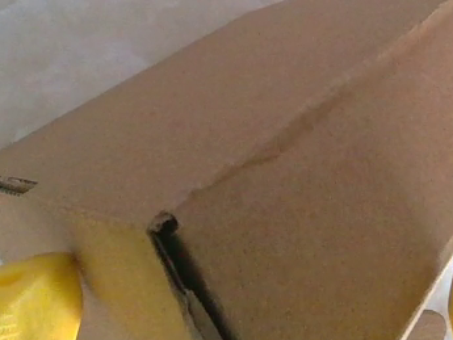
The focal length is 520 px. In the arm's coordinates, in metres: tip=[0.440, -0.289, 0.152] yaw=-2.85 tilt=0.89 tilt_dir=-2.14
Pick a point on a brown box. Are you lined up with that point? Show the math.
Brown box: at (263, 201)
Going straight down, the gripper lands at: (266, 282)
Gap right in the image ≈ -0.014 m
Gap up in the image ≈ 0.018 m
Image right, in the arm's axes = (cos(yaw), sin(yaw)) = (cos(-2.85), sin(-2.85)) = (-0.958, -0.287)
Image up, in the arm's axes = (-sin(yaw), cos(yaw)) = (0.287, -0.958)
Move = gap right * image right + gap up * image up = -0.014 * (-0.958, -0.287) + 0.018 * (0.287, -0.958) = (0.019, -0.013) m
Goal = tip + move = (0.440, -0.289) + (0.019, -0.013) = (0.459, -0.302) m
Distance to move = sqrt(0.019^2 + (-0.013)^2) = 0.023 m
Lined up (within 0.02 m)? 0.023 >= 0.02, so no
